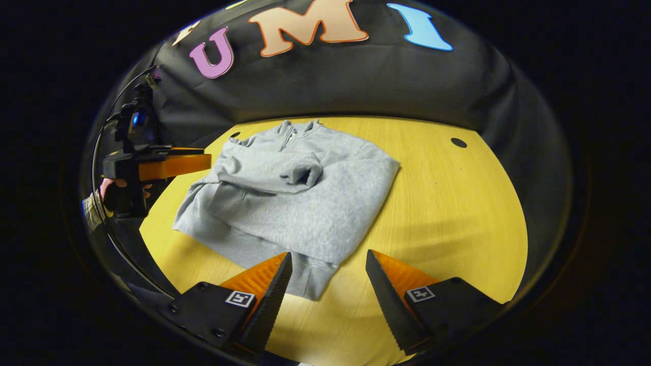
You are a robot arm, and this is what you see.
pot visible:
No
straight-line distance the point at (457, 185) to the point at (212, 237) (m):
0.504
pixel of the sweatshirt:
(305, 203)
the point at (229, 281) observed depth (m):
0.078
